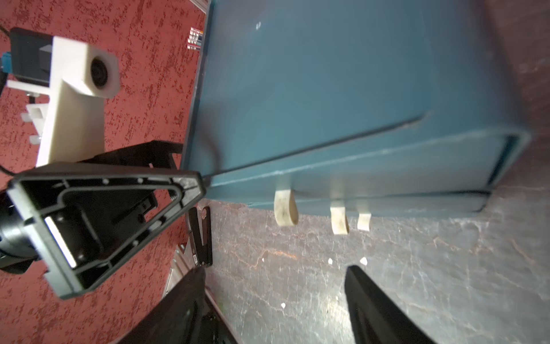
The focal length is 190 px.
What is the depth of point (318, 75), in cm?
8.1
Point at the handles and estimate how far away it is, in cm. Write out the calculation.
Location: (285, 208)
Edges: (273, 208), (296, 207)
Size in pixels = √((296 − 273)² + (208 − 207)²) = 23 px
Physical size ≈ 1.3 cm
Distance = focal length × physical size / size in pixels = 190 × 1.3 / 23 = 10.7 cm
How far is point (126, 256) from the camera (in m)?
0.12
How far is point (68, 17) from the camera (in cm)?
44.0
